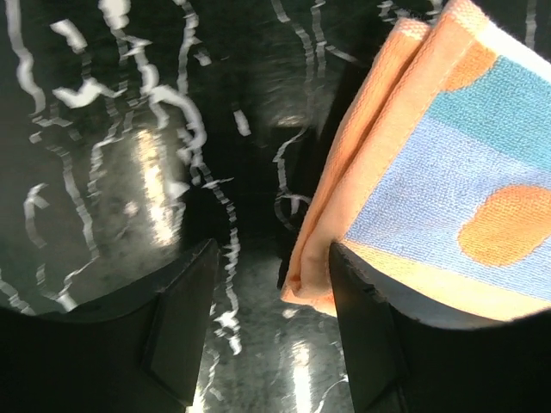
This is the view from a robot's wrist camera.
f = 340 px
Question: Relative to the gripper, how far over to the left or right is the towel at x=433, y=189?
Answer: right 6.9 centimetres

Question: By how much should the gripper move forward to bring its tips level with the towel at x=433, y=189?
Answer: 1.8 centimetres

